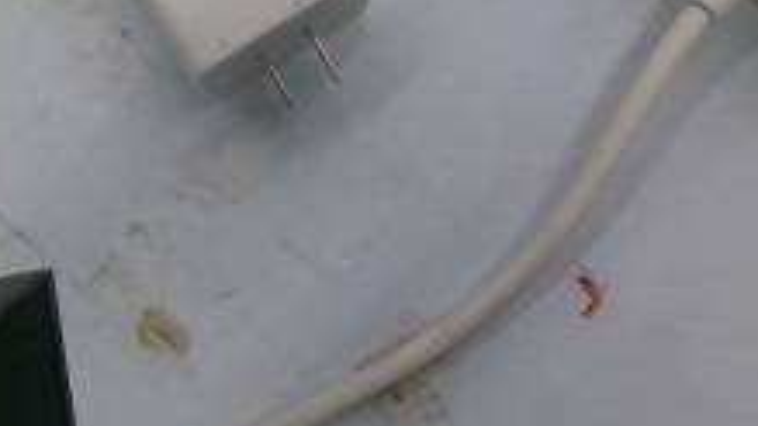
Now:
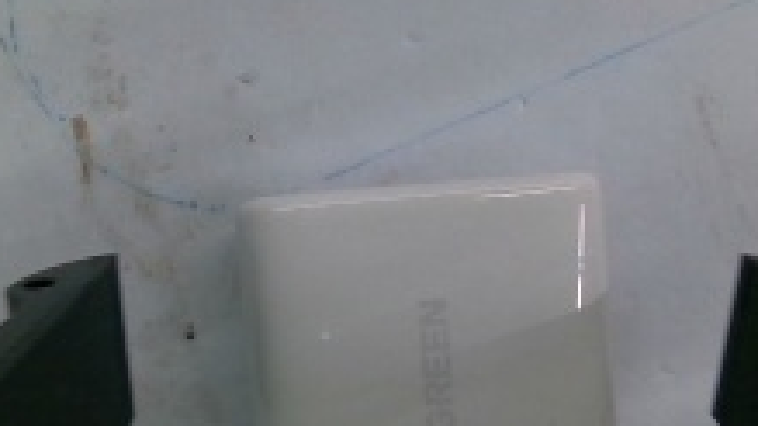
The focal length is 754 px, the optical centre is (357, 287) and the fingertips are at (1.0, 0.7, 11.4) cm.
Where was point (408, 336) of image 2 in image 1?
out of view
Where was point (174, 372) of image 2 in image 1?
[126, 57]
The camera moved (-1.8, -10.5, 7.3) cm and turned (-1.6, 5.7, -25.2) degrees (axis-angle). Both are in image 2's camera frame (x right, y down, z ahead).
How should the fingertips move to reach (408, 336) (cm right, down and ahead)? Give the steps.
Same point in image 1: out of view, so can't triangulate
Depth ≈ 9.1 cm
Right of the camera = (x - centre x) · depth / focal length = (408 - 357) · 9.1 / 754 = 0.6 cm
Down from the camera = (y - centre y) · depth / focal length = (336 - 287) · 9.1 / 754 = 0.6 cm
Offset = (right, down, depth) - fingertips = (0.6, 0.6, 9.1) - (1.0, 0.7, 11.4) = (-0.4, -0.1, -2.3) cm
Would the fingertips close on that exact spot? yes
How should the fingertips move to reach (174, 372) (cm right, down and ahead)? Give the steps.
Same point in image 1: (126, 57)
Lens distortion: small
Without the rotation = (126, 57) rotated by (1.6, -5.7, 25.2) degrees = (172, -69)
Parallax in y = -69 - 372 = -441 px
Pixels from centre = -69 - 287 = -356 px
Depth = (focal length · move down - pixels from centre · move ahead) / parallax = (754 · (-10.5) - (-356) · 7.3) / (-441) = (-7917 - (-2598.8)) / (-441) = -5318.2 / (-441) = 12.1 cm
Right of the camera = (x - centre x) · depth / focal length = (174 - 357) · 12.1 / 754 = -2.9 cm
Down from the camera = (y - centre y) · depth / focal length = (372 - 287) · 12.1 / 754 = 1.4 cm
Offset = (right, down, depth) - fingertips = (-2.9, 1.4, 12.1) - (1.0, 0.7, 11.4) = (-3.9, 0.7, 0.7) cm
Would the fingertips close on that exact spot? maybe
